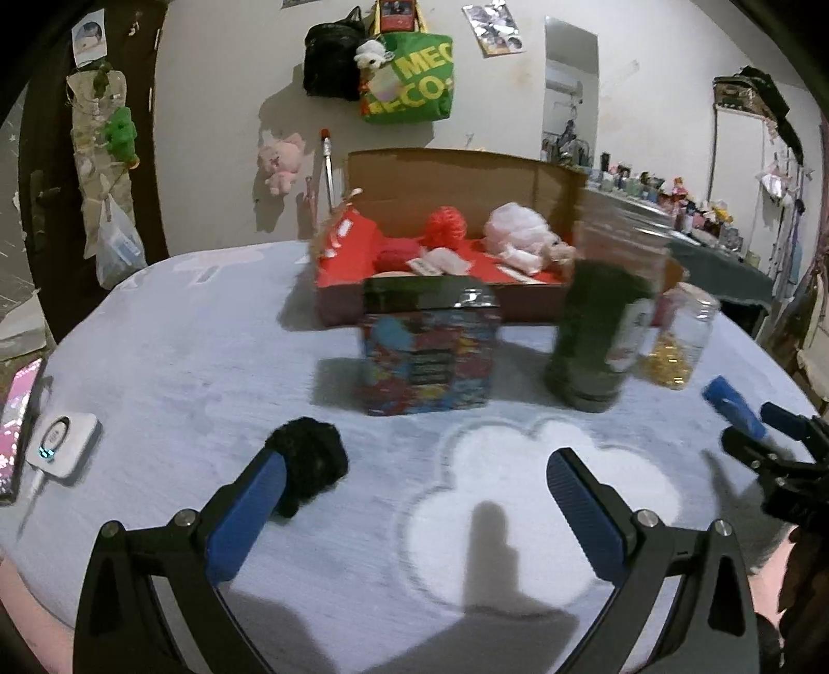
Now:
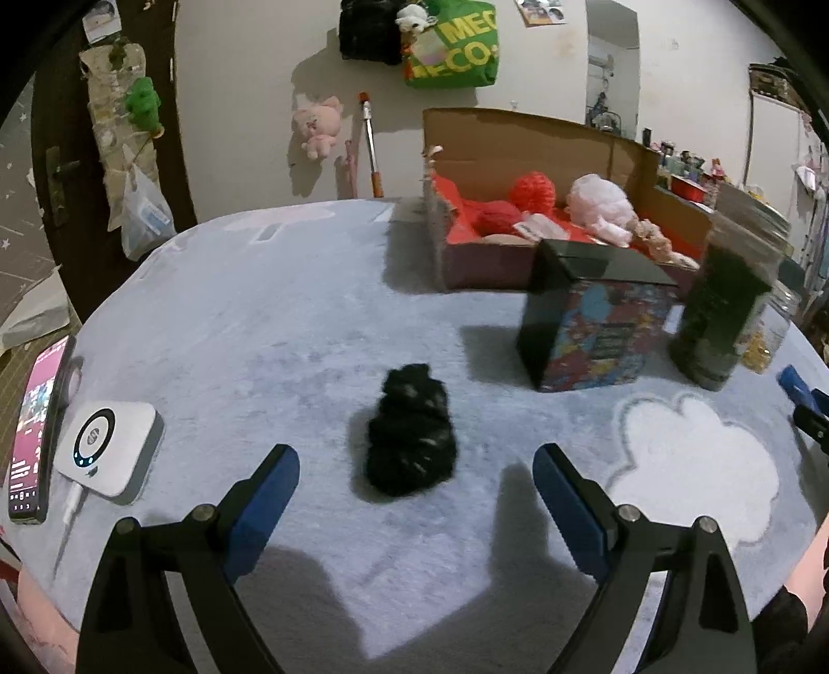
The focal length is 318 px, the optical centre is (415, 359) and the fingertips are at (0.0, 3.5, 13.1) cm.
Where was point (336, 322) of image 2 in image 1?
[229, 355]
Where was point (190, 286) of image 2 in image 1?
[138, 321]
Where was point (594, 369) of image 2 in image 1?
[422, 394]
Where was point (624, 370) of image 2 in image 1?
[462, 395]
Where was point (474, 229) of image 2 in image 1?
[373, 268]
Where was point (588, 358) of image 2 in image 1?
[410, 384]
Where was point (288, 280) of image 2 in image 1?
[207, 319]
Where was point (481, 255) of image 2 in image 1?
[344, 295]
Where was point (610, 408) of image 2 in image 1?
[440, 432]
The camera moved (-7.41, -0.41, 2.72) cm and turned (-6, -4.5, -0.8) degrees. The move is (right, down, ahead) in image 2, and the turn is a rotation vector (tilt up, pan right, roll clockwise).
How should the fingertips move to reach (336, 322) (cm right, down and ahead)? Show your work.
In image 1: (229, 355)
Lens distortion: too large to triangulate
Depth by eye ≈ 19.3 cm
Right of the camera = (x - centre x) * depth / focal length = (336 - 415) * 19.3 / 318 = -4.8 cm
Down from the camera = (y - centre y) * depth / focal length = (322 - 359) * 19.3 / 318 = -2.2 cm
From the fingertips = (right, down, depth) - fingertips = (-4.8, -2.2, 19.3) - (0.0, 3.5, 13.1) = (-4.8, -5.7, 6.2) cm
Between the fingers? no
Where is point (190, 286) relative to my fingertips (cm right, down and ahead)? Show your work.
In image 1: (138, 321)
Lens distortion: too large to triangulate
Depth by eye ≈ 24.2 cm
Right of the camera ≈ -21.4 cm
Down from the camera ≈ -7.0 cm
From the fingertips = (right, down, depth) - fingertips = (-21.4, -7.0, 24.2) - (0.0, 3.5, 13.1) = (-21.4, -10.5, 11.1) cm
Between the fingers? no
